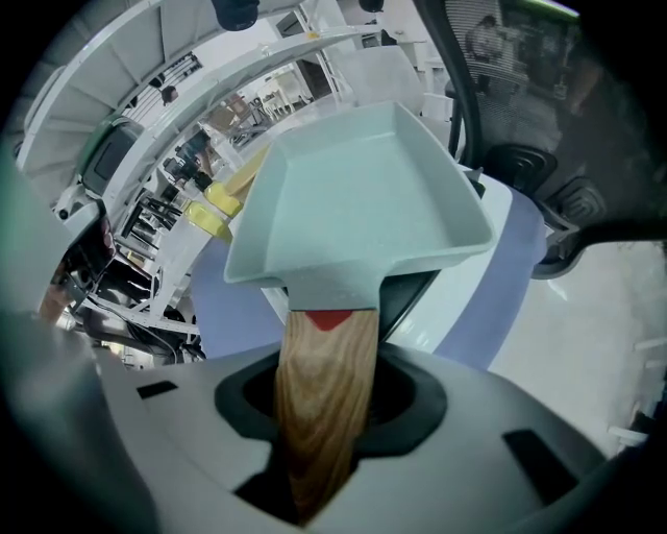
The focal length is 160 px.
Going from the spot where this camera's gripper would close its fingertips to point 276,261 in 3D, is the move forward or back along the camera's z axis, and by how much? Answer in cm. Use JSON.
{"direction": "forward", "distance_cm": 2.8}

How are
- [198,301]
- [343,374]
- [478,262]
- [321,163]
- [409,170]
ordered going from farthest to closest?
[198,301] > [321,163] > [409,170] > [478,262] > [343,374]

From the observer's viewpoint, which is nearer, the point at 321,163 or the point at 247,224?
the point at 247,224

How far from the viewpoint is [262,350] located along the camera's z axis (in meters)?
0.080

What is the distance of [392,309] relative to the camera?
0.361 feet

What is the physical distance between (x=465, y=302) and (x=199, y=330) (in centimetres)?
48.2

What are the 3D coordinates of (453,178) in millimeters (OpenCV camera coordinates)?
(93, -67, 98)

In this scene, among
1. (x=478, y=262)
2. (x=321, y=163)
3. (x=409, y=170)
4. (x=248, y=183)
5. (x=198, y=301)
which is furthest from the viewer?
(x=198, y=301)

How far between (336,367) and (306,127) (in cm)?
23.8

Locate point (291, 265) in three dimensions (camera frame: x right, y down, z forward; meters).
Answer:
(-0.037, 0.001, 0.132)

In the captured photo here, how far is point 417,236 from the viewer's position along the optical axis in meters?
0.119

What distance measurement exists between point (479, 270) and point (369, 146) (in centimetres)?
17.4

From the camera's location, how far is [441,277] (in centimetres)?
10.7

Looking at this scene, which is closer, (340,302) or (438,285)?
(340,302)

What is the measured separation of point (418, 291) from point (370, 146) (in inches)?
6.63

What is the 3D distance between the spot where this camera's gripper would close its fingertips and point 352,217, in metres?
0.101

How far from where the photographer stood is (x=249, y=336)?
0.795 ft

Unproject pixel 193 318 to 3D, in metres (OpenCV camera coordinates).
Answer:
(-1.261, 0.488, 1.084)

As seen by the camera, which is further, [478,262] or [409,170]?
[409,170]

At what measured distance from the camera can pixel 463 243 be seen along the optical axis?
0.099 metres

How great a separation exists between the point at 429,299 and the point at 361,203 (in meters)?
0.099

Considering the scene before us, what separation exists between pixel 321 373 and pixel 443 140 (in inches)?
37.28

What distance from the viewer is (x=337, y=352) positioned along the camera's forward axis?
0.070 m

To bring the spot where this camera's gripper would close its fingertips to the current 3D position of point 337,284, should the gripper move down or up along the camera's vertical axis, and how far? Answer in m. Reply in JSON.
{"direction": "up", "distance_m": 0.042}

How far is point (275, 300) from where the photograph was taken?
0.150 m

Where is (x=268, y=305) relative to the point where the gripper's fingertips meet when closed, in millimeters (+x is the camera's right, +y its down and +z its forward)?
(-107, 17, 146)

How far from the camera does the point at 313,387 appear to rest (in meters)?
0.065
